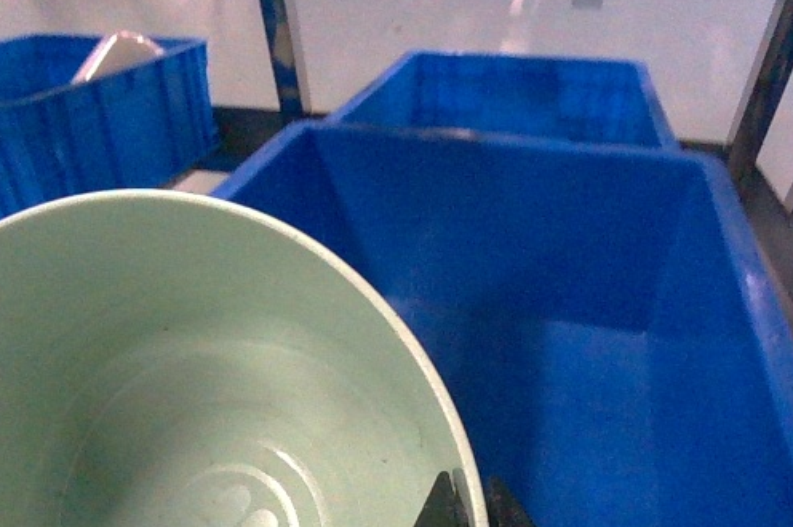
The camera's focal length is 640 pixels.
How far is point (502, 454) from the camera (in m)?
0.48
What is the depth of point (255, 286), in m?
0.11
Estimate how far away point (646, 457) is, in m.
0.48
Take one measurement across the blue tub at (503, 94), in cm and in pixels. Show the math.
True span ≈ 33.0 cm
Opposite edges: (370, 86), (659, 105)
Span in the image = √((659 − 370)² + (105 − 86)²) = 290 px
